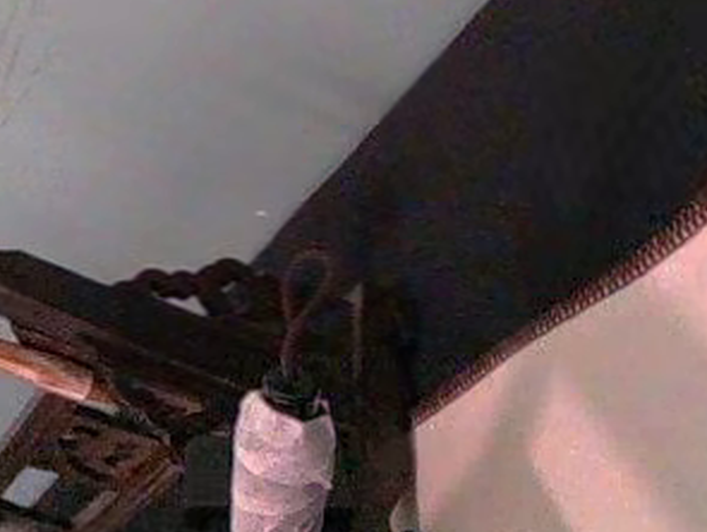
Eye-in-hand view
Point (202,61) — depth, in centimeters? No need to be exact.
40
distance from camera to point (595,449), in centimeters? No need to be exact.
23
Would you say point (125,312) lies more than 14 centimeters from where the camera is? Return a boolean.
True
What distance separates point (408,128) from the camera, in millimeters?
386
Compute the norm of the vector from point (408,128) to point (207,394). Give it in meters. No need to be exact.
0.16
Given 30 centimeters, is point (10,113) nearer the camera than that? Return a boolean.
False
